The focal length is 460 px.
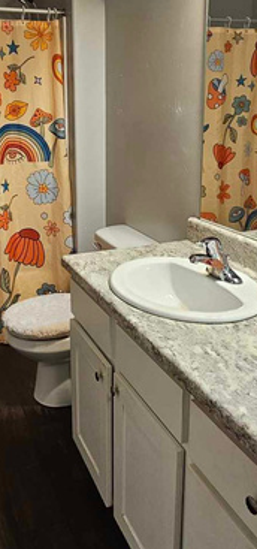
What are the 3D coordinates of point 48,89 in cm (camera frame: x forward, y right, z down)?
(227, -42, -98)

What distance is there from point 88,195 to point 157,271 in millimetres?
1135

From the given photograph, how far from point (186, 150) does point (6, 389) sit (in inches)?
53.5

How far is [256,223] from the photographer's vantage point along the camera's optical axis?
4.79ft

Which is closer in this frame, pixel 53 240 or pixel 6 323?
pixel 6 323

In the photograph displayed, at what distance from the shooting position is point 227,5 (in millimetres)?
1370

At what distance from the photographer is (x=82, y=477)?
1731 mm

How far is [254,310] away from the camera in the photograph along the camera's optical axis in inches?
45.3

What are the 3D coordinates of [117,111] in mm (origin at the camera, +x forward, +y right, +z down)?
(2171, -56, -809)

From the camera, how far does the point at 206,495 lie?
3.12 feet

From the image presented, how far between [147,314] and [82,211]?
1.46m

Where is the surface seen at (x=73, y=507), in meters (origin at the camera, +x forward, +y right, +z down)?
(1.61, -0.19, 0.75)

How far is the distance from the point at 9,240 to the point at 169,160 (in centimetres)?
105

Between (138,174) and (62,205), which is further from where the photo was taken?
(62,205)

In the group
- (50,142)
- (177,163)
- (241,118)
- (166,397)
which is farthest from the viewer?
(50,142)

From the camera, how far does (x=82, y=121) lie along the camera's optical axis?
228cm

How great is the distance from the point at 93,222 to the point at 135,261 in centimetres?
114

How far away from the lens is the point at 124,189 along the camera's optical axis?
2234mm

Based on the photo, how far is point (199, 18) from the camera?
4.93ft

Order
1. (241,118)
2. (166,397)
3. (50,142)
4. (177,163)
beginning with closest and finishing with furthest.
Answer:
(166,397), (241,118), (177,163), (50,142)

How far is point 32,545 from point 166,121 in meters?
1.51

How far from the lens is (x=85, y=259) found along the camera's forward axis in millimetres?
1512

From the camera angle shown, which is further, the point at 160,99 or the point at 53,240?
the point at 53,240
